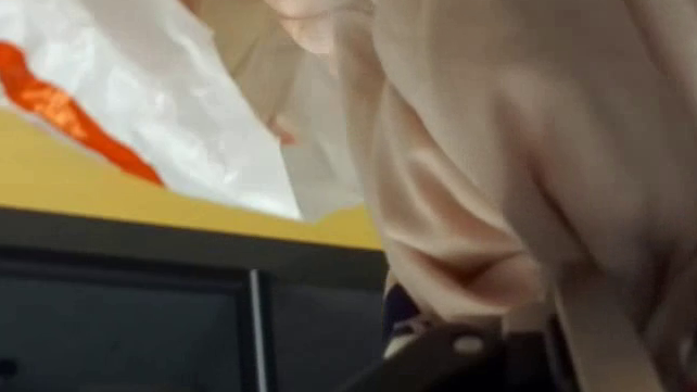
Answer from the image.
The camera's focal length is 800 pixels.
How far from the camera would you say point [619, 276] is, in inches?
The camera sees point [619, 276] at a depth of 5.0 in.
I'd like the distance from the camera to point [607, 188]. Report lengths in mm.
The estimated depth of point [607, 188] from the camera is 126 mm.
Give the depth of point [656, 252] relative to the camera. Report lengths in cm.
Point [656, 252] is at a depth of 12.7 cm.
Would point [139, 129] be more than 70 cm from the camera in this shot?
No
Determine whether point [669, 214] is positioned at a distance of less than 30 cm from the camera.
Yes
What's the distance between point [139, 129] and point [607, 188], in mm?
Point [139, 129] and point [607, 188] are 222 mm apart.
